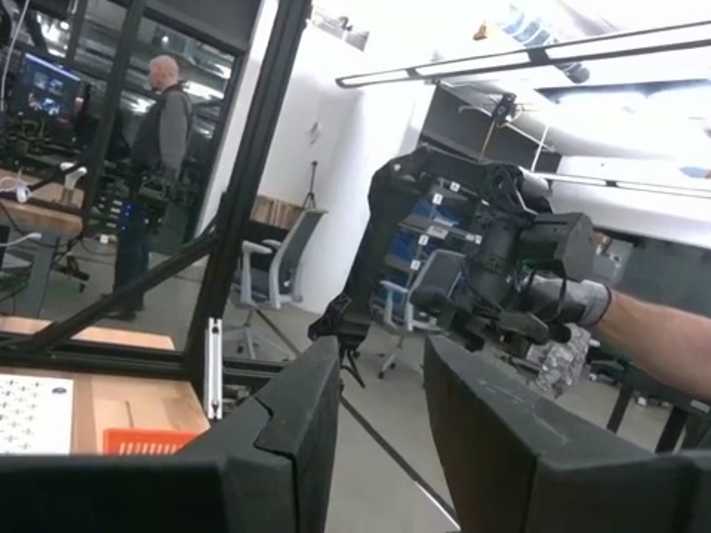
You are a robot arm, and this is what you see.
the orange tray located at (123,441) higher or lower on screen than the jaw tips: lower
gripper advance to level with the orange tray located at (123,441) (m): 0.281
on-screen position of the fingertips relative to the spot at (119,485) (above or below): above
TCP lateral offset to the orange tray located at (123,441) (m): left 0.223
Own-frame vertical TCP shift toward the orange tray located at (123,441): down
